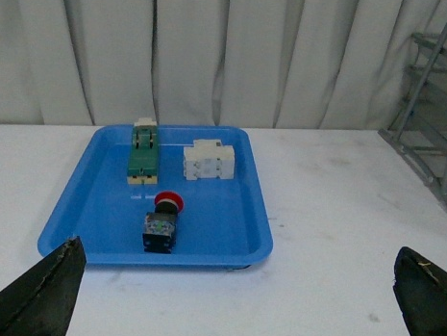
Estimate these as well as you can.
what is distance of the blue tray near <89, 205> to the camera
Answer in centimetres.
The camera is 53 centimeters from the blue tray near <89, 205>.
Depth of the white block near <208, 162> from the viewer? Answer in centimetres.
The white block near <208, 162> sits about 59 centimeters away.
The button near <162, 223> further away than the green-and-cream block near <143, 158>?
no
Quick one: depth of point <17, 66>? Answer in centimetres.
The camera is 65 centimeters from point <17, 66>.
